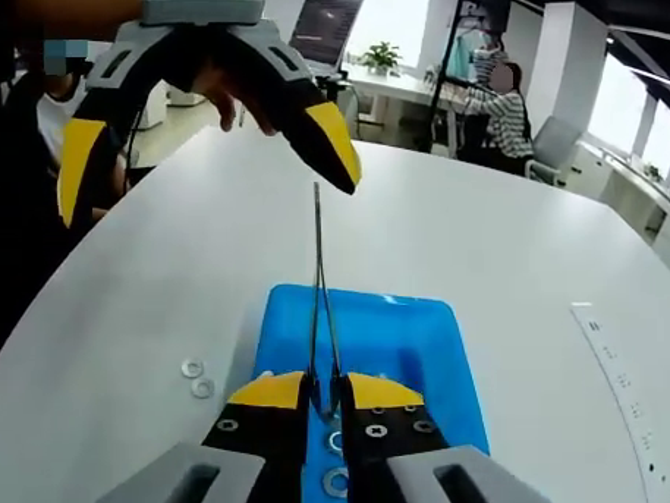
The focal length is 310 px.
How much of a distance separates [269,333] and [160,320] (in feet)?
0.347

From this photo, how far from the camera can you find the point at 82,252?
0.245 m

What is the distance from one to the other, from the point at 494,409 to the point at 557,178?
2067 mm

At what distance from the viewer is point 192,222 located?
0.319m

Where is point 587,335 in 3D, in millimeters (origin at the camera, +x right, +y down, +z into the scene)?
(289, 100, 260)

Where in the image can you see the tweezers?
(320,274)

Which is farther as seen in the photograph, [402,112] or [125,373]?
[402,112]

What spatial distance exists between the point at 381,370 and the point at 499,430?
0.343ft

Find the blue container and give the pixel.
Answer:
[422,346]

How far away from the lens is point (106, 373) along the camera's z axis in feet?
0.536

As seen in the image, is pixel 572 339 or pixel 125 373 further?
pixel 572 339

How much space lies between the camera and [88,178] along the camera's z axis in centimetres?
9.0

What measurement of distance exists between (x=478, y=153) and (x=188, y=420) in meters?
2.343

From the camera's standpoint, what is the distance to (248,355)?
207 mm

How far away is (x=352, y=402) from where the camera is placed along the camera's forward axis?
3.53 inches

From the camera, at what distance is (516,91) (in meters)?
1.654

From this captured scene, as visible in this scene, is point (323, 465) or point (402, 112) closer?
point (323, 465)

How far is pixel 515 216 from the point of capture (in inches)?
18.47

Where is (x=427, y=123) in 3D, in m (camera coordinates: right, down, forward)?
(0.589, -0.800, 1.786)
